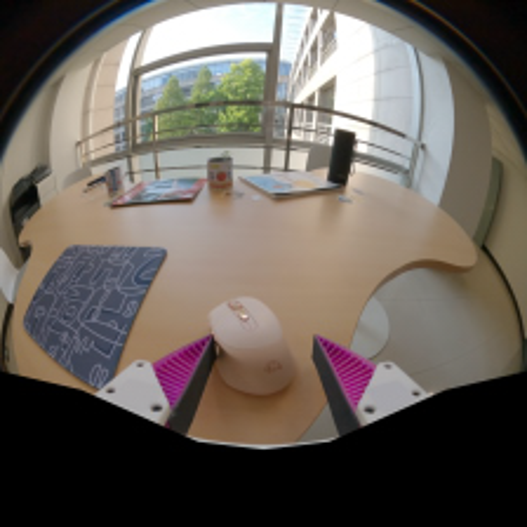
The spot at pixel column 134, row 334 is 0.0 cm above the table.
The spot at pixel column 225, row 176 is 4.2 cm above the table.
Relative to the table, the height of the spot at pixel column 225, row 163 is 7.6 cm.
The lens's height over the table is 19.9 cm.
